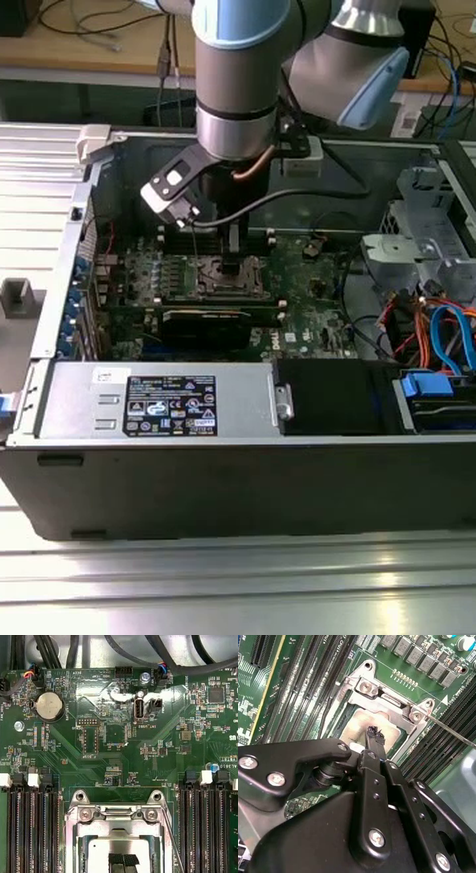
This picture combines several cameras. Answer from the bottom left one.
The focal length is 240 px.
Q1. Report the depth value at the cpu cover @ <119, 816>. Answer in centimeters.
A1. The camera is 16.6 cm from the cpu cover @ <119, 816>.

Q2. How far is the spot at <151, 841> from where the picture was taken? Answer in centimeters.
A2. 16.6 cm from the camera.

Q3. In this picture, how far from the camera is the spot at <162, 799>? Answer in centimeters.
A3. 17.3 cm from the camera.

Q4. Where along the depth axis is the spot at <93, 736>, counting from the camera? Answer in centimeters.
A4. The camera is 17.7 cm from the spot at <93, 736>.

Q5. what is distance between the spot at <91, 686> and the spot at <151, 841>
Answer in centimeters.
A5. Around 12.1 cm, point to point.

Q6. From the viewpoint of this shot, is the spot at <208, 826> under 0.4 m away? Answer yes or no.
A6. yes

